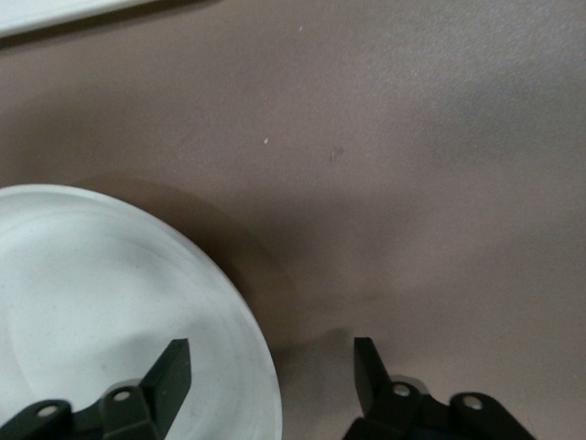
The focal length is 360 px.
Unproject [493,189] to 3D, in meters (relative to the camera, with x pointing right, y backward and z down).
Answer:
(0.081, -0.144, -0.013)

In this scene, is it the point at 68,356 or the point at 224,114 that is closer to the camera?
the point at 224,114

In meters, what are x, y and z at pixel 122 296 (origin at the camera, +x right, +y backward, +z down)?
(-0.086, -0.174, 0.037)

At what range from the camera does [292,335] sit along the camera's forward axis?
170mm

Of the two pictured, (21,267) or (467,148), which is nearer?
(467,148)

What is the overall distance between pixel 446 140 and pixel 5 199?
183 millimetres

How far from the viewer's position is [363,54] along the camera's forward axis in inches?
5.55

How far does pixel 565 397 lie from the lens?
0.157 m

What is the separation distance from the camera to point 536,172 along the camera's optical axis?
5.53 inches

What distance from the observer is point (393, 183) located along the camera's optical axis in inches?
5.89

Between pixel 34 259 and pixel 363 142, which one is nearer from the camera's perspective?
pixel 363 142

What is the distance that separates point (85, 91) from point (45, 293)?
0.338 feet

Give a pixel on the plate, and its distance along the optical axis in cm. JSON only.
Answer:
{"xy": [109, 294], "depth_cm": 17.5}

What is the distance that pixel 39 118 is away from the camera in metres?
0.165

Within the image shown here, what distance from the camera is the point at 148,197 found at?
0.544ft

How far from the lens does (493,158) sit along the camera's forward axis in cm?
14.2

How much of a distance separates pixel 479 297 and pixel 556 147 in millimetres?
68

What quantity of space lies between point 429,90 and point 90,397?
226mm
